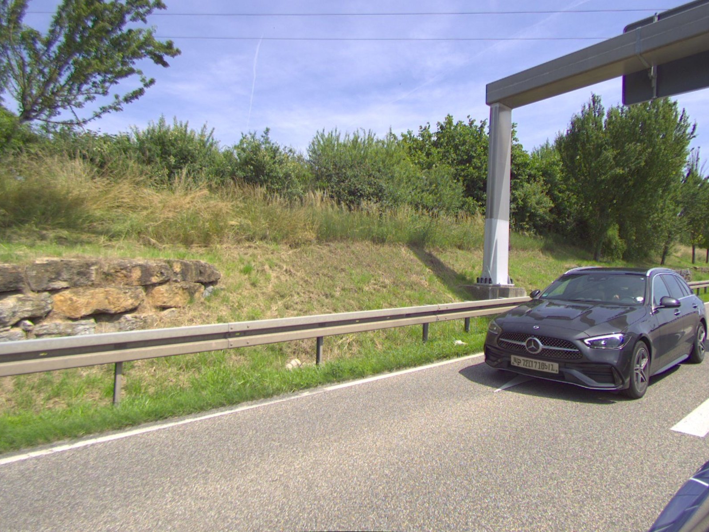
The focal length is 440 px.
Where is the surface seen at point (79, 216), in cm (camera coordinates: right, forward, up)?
(-545, 865, 95)

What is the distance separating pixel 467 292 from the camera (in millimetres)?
12656

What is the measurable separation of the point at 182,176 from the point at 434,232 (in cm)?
834

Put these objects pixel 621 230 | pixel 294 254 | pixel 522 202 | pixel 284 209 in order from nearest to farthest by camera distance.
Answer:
pixel 294 254 → pixel 284 209 → pixel 522 202 → pixel 621 230

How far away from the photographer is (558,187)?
74.3 feet

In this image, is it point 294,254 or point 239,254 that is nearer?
point 239,254

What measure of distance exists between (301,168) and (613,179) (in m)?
15.0

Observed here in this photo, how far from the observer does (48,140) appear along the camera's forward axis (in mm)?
11861

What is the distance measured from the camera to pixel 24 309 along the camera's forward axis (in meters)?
5.78

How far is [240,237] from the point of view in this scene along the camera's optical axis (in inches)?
414

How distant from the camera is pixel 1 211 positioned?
26.0 ft

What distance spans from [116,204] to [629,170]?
71.3 feet

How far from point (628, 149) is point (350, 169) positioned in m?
12.9

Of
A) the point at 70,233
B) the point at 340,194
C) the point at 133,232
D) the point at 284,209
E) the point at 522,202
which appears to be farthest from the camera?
the point at 522,202

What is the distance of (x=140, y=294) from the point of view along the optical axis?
6.93m

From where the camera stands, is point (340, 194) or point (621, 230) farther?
point (621, 230)

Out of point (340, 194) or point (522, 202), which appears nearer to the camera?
point (340, 194)

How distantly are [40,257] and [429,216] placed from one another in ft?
43.0

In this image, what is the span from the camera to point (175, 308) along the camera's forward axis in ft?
24.9

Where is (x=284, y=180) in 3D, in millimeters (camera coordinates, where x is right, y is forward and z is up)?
(-2090, 13116, 2472)

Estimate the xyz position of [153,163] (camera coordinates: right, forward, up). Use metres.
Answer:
(-5.36, 11.67, 2.63)

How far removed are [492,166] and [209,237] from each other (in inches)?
327

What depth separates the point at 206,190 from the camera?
1205 cm
